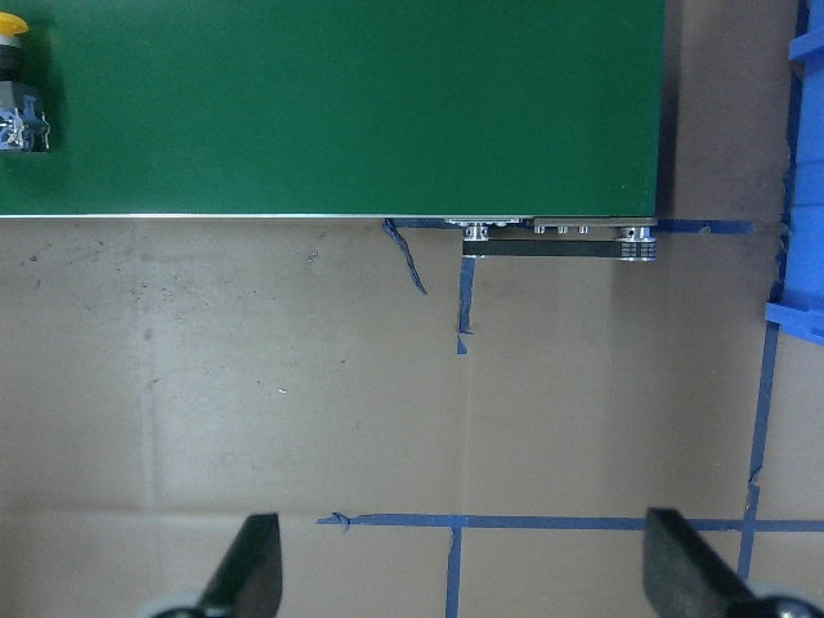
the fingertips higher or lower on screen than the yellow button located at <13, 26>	lower
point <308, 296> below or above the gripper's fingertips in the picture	above
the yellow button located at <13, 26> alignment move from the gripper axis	254 mm to the left; 205 mm up
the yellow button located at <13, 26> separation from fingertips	394 mm
